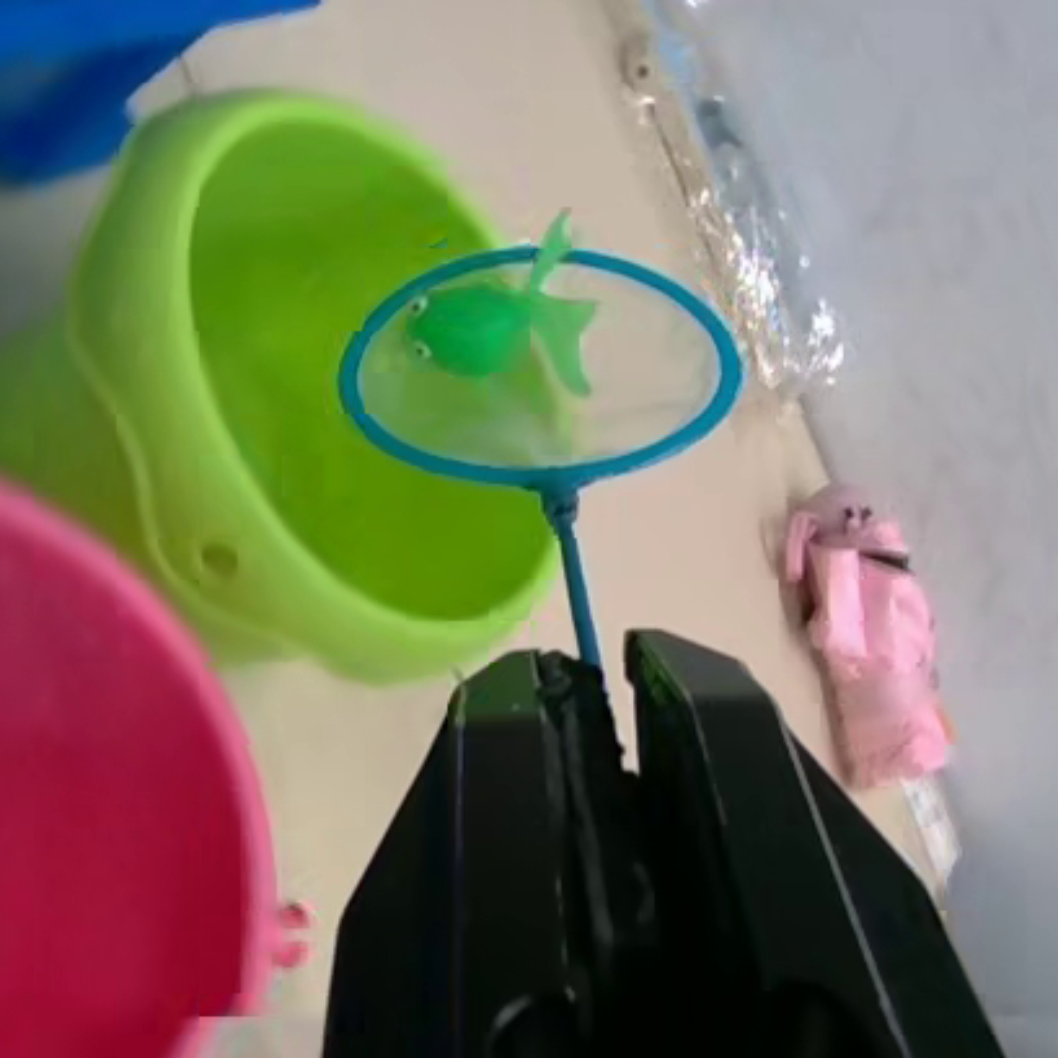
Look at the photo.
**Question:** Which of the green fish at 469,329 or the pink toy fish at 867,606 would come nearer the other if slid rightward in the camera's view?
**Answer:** the green fish

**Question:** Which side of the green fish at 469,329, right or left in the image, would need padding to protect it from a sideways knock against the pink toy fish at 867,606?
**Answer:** right

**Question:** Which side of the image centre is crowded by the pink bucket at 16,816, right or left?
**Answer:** left

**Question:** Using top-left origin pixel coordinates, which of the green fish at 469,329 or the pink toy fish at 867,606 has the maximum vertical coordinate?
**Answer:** the pink toy fish

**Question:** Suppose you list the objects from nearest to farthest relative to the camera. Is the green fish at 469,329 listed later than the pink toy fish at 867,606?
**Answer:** no

